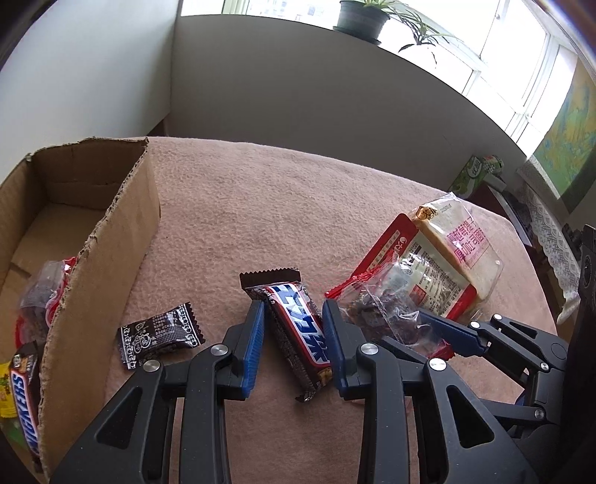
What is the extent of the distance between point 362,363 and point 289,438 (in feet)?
0.217

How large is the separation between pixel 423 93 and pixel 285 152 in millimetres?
625

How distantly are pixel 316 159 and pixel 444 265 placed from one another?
0.177 metres

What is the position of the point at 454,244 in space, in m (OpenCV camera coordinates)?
(0.145, -0.003, 0.172)

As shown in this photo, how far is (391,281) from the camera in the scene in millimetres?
142

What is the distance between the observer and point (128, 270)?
0.107 meters

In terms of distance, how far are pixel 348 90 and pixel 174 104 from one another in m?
0.517

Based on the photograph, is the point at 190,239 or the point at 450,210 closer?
the point at 190,239

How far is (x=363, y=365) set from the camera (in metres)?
0.072

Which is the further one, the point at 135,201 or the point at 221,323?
the point at 221,323

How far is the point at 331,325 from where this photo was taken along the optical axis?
0.097 meters

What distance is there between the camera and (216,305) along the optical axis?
128 millimetres

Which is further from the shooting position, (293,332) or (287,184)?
(287,184)

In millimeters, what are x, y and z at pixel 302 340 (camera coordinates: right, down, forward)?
(4, 46, 108)

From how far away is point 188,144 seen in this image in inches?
8.57

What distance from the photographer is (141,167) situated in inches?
3.86

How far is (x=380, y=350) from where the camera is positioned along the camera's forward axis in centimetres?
7.6
